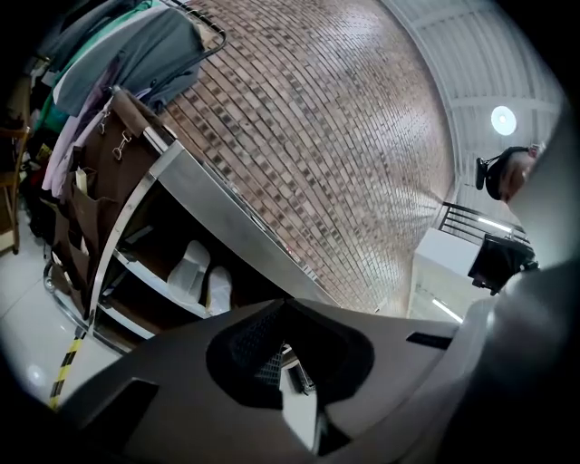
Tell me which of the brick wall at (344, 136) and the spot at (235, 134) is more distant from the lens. The brick wall at (344, 136).
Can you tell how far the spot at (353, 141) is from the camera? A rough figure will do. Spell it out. Eighty-four centimetres.
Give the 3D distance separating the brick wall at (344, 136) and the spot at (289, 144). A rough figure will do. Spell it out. Forty-two centimetres.
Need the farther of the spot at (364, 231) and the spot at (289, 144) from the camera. The spot at (364, 231).
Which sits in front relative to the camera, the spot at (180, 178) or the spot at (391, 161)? The spot at (180, 178).
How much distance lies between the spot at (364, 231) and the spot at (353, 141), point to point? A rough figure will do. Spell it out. Seventy-six centimetres.
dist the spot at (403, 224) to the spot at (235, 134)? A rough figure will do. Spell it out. One hundred ninety-two centimetres.
